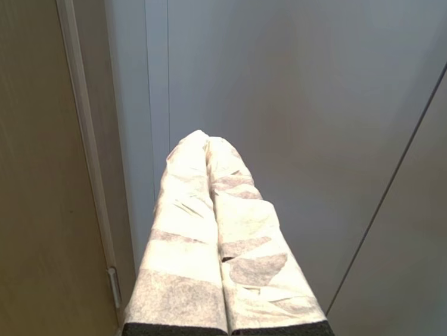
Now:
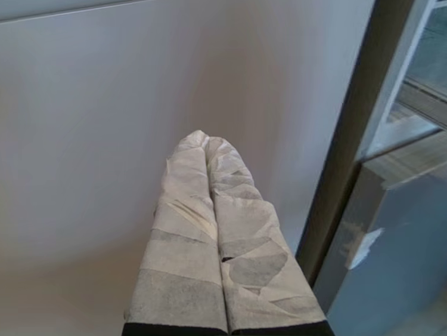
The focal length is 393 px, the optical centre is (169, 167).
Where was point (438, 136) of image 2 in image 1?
out of view
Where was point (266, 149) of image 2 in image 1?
out of view
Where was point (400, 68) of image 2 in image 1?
out of view
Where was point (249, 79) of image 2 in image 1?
out of view
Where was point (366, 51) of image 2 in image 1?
out of view
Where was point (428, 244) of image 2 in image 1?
out of view
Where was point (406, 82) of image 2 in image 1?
out of view
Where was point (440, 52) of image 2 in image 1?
out of view
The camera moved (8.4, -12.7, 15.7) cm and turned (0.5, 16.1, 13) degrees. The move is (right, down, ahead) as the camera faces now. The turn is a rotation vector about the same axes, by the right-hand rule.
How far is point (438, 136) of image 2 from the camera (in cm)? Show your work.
In image 1: out of view, so can't triangulate
Depth ~ 65.3 cm
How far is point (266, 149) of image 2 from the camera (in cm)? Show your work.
In image 1: out of view, so can't triangulate
Depth ~ 52.0 cm
